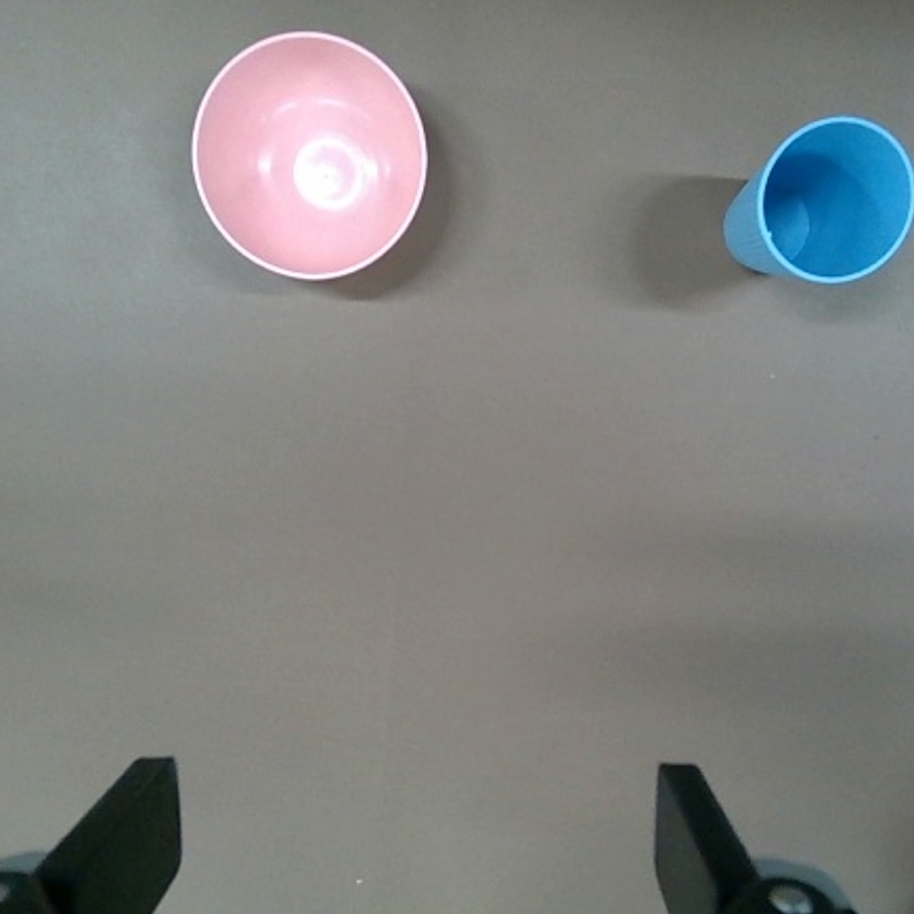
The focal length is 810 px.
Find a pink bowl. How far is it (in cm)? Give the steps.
Position in the image: (309, 126)
Opposite edges: (310, 32), (310, 277)
Apparent size = 277 − 32 = 245 px
Real size ≈ 13.6 cm
Distance = focal length × real size / apparent size = 810 × 13.6 / 245 = 45.0 cm
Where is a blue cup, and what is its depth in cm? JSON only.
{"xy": [824, 214], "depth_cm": 49.7}
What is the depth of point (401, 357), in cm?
53.6
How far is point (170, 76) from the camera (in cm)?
50.7
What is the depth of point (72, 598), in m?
0.567
